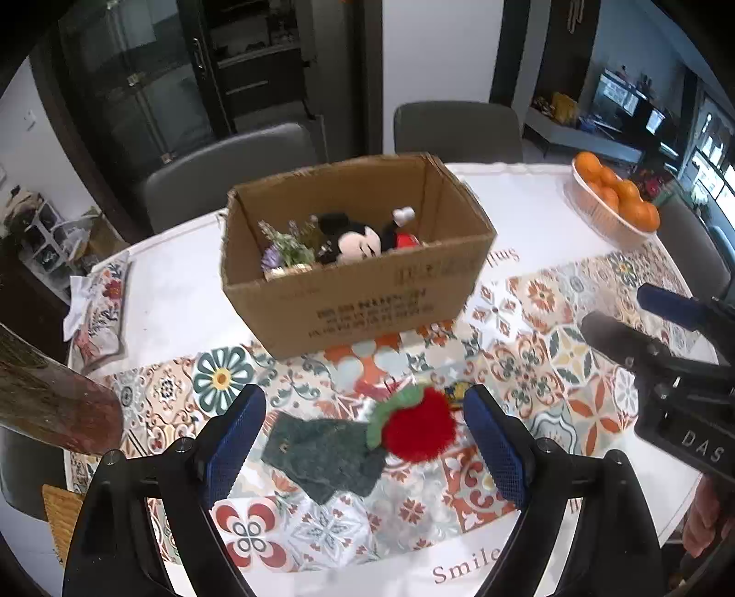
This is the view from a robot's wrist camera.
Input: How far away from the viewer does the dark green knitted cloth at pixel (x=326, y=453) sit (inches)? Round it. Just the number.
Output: 9
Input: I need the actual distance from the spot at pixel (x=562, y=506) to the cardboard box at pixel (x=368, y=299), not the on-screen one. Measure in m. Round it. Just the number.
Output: 0.22
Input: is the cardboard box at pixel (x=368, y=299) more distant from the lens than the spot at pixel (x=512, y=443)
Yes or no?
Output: Yes
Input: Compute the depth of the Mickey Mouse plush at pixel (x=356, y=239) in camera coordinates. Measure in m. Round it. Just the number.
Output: 0.33
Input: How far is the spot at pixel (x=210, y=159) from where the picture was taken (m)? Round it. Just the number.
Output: 0.43
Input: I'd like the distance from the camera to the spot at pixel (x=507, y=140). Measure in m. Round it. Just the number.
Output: 0.56
